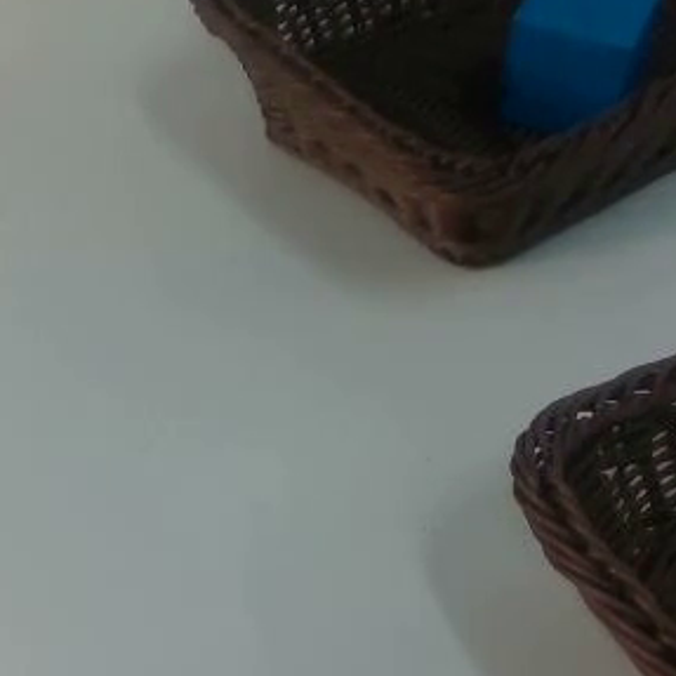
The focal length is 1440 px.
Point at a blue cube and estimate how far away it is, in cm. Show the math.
Position in the image: (580, 38)
Edges: (510, 30), (644, 65)
Apparent size = sqrt((644 - 510)**2 + (65 - 30)**2) = 138 px
Real size ~ 5.5 cm
Distance = focal length * real size / apparent size = 1440 * 5.5 / 138 = 57.4 cm
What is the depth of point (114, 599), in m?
0.485
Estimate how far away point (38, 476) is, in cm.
52.1
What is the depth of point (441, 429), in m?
0.530
